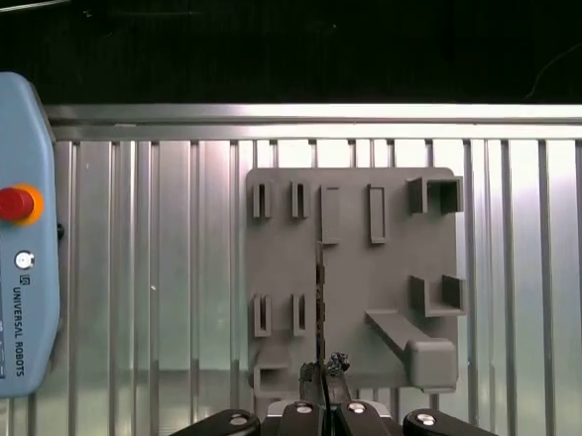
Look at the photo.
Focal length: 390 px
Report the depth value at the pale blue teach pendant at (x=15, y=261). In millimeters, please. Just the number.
351
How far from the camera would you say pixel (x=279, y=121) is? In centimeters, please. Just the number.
40.0
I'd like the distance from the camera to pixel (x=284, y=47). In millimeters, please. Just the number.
1190
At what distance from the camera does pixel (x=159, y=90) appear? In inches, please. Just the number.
46.4
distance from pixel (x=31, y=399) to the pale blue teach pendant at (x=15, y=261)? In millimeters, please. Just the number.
144
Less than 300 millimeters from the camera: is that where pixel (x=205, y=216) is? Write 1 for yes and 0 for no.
0
